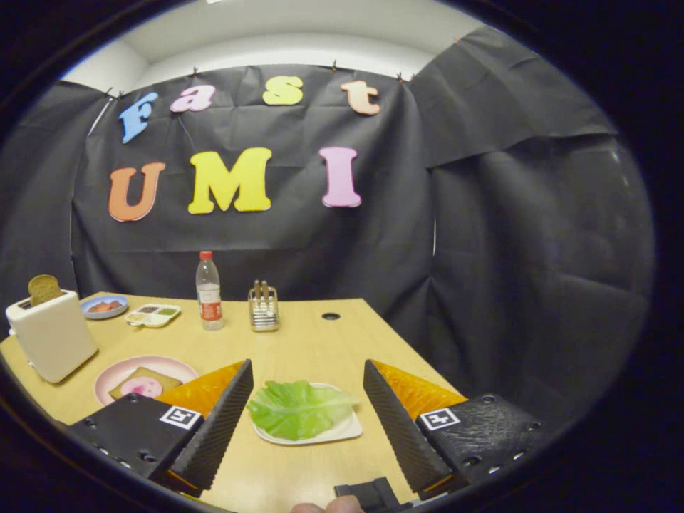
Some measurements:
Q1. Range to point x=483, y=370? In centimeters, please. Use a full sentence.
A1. Seen from the camera, point x=483, y=370 lies at a depth of 62.6 centimeters.

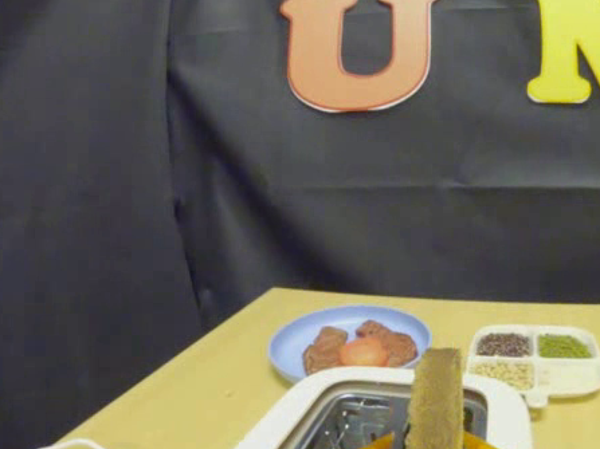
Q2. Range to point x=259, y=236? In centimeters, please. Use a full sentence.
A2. Seen from the camera, point x=259, y=236 lies at a depth of 87.2 centimeters.

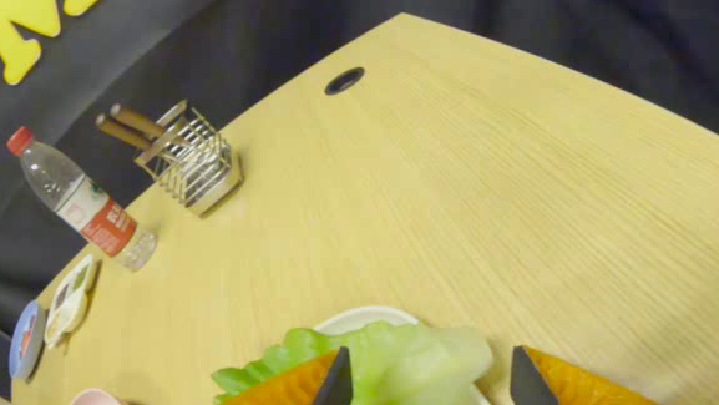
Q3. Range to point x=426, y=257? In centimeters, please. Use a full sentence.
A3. Seen from the camera, point x=426, y=257 lies at a depth of 22.1 centimeters.

